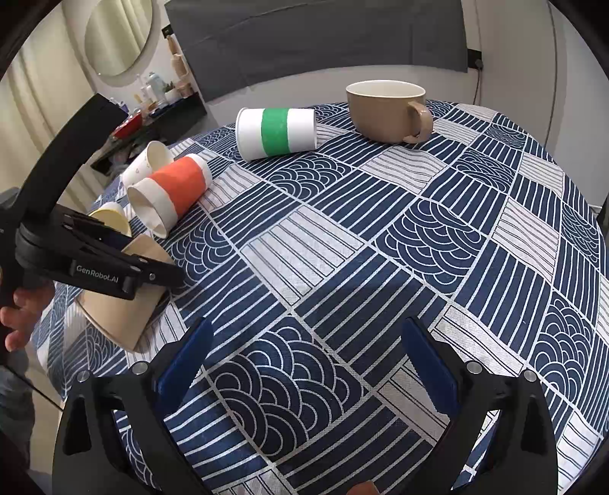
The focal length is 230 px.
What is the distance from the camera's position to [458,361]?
6.8 centimetres

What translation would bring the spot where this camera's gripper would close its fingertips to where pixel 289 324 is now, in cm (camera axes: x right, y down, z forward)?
(-1.0, 1.0, 1.9)

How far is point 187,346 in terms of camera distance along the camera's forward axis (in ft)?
0.279

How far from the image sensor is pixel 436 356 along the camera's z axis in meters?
0.074

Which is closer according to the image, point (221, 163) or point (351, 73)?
point (221, 163)

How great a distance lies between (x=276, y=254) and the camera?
18.7cm

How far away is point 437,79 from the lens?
0.620 meters

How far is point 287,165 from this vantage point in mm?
271

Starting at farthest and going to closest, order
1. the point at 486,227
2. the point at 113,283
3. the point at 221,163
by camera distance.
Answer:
the point at 221,163 → the point at 486,227 → the point at 113,283

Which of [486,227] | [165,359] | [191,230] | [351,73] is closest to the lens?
[165,359]

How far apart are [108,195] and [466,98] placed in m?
1.312

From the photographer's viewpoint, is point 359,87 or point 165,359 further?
point 359,87

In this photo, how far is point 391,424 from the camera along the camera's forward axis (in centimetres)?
9.5

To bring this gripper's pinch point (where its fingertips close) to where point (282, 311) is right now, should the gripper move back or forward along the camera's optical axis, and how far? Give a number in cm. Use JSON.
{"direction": "forward", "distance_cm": 2.6}

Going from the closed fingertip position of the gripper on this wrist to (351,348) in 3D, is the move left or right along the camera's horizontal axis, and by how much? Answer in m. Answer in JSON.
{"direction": "right", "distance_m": 0.027}

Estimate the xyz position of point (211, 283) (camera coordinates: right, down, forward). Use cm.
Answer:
(-7.7, 2.5, 18.4)

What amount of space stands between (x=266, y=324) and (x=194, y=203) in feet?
0.641

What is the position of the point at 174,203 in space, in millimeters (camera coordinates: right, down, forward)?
(-137, -53, 218)

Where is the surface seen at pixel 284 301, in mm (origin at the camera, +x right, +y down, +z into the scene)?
(-13, 33, 159)

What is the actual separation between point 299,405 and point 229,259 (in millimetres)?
131

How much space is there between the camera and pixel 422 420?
9.2 centimetres

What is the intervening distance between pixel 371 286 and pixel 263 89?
3.283 feet

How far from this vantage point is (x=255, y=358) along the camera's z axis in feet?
0.452

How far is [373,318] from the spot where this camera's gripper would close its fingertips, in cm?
4.3

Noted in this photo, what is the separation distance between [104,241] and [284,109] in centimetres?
24.3

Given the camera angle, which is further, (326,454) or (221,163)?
(221,163)

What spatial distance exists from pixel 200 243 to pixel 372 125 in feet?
0.762
